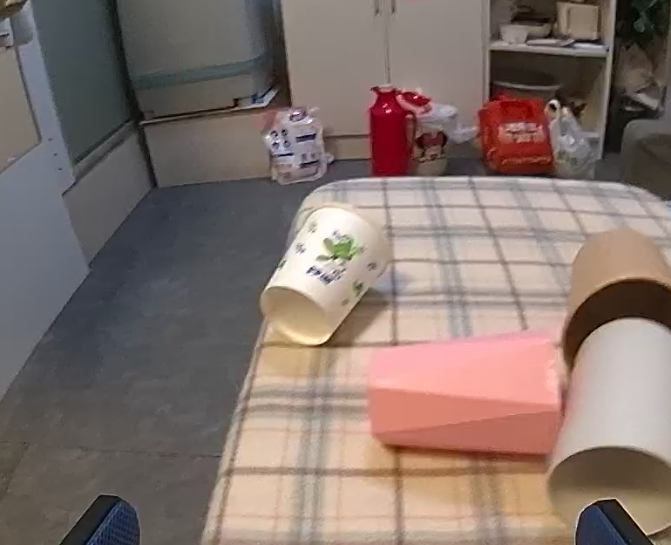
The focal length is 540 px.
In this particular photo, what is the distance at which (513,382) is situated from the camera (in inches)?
9.57

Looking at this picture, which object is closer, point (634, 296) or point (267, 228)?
point (634, 296)

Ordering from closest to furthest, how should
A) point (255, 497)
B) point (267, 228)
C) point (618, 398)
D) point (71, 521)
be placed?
point (618, 398) < point (255, 497) < point (71, 521) < point (267, 228)

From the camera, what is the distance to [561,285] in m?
0.400

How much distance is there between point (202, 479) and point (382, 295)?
2.092 feet

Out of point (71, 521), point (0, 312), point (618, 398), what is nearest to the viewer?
point (618, 398)

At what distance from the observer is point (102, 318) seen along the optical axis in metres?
1.317

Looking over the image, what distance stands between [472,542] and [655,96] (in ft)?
7.506

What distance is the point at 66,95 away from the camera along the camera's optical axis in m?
1.467

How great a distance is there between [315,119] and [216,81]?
14.94 inches

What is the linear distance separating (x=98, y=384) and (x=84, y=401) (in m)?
0.054

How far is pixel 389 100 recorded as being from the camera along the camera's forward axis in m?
1.577

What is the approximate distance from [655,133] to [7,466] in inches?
58.62

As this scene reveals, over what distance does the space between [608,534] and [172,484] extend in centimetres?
90.9

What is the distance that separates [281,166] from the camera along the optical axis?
1.871 m

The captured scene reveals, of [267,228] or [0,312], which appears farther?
[267,228]

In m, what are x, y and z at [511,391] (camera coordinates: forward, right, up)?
(0.241, 0.084, -0.055)

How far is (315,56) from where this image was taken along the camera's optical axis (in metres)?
1.802

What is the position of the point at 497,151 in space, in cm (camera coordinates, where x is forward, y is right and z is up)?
(172.6, 53.7, 42.0)

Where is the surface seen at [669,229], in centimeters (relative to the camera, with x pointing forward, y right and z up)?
(46.2, 33.2, 5.4)

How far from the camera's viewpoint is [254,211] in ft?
5.688

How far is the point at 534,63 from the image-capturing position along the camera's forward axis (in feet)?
6.181

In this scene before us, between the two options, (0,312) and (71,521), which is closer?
(71,521)
